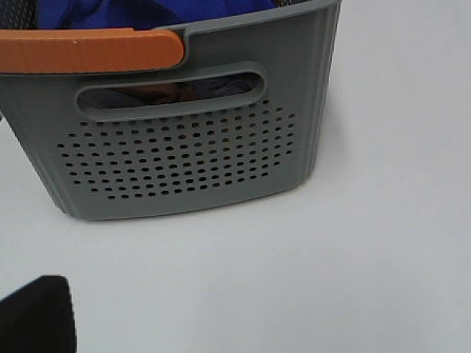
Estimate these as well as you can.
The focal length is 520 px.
sideways offset the grey perforated plastic basket located at (183, 156) vs gripper
Tell me briefly.
Answer:
Probably 6.9cm left.
What advance is still needed to bring the fingertips level with the grey perforated plastic basket located at (183, 156)? Tell me briefly.
Answer:
Roughly 26.6cm ahead of the tips.
